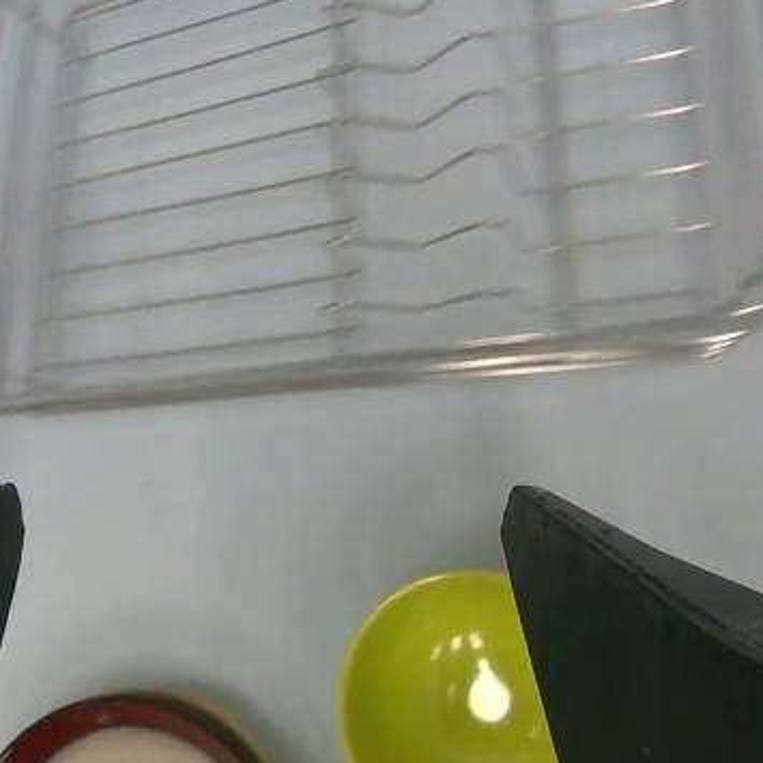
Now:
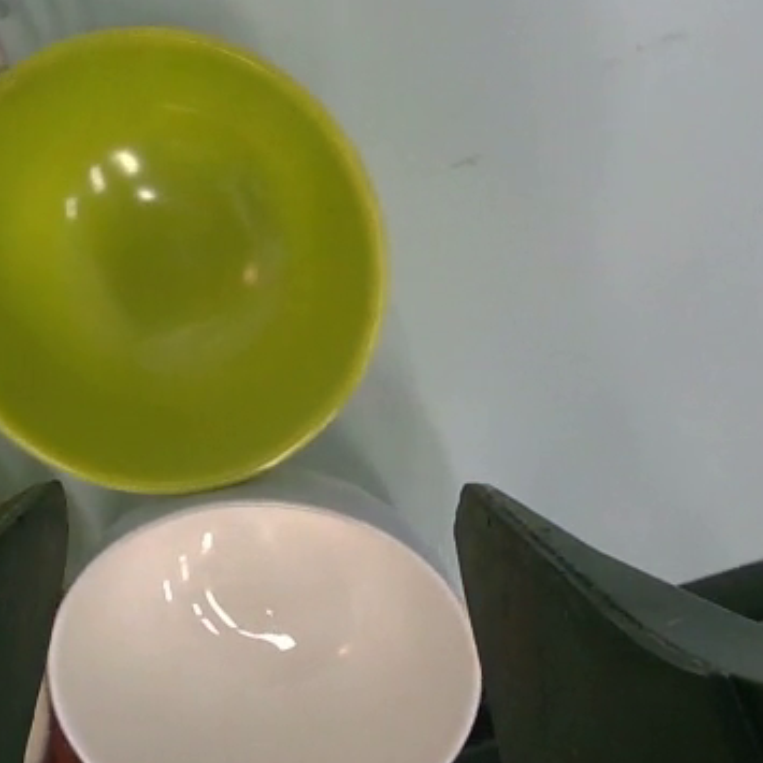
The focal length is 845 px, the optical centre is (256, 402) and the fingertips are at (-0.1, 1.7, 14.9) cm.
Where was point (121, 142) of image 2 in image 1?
[474, 629]
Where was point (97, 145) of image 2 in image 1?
[461, 626]
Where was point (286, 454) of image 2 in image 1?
out of view
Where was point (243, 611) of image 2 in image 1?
out of view
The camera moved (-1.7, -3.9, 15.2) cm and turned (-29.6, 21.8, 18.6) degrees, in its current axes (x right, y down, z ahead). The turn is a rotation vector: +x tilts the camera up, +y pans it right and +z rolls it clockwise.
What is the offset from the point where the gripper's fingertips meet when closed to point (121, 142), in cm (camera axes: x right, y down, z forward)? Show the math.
Match in image 1: (474, 629)
Lens distortion: small, but the point shifts too little to triangulate reliably
Estimated depth ≈ 22.4 cm
Right of the camera = (x − centre x) × depth ÷ focal length = (121 − 256) × 22.4 ÷ 845 = -3.6 cm
Down from the camera = (y − centre y) × depth ÷ focal length = (142 − 402) × 22.4 ÷ 845 = -6.9 cm
Offset = (right, down, depth) − fingertips = (-3.6, -6.9, 22.4) − (-0.1, 1.7, 14.9) = (-3.5, -8.6, 7.5) cm
Would the fingertips close on that exact spot? no
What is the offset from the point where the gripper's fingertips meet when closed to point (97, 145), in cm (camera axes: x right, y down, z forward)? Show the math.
Match in image 1: (461, 626)
Lens distortion: small, but the point shifts too little to triangulate reliably
Estimated depth ≈ 22.0 cm
Right of the camera = (x − centre x) × depth ÷ focal length = (97 − 256) × 22.0 ÷ 845 = -4.1 cm
Down from the camera = (y − centre y) × depth ÷ focal length = (145 − 402) × 22.0 ÷ 845 = -6.7 cm
Offset = (right, down, depth) − fingertips = (-4.1, -6.7, 22.0) − (-0.1, 1.7, 14.9) = (-4.0, -8.4, 7.1) cm
Would the fingertips close on that exact spot? no
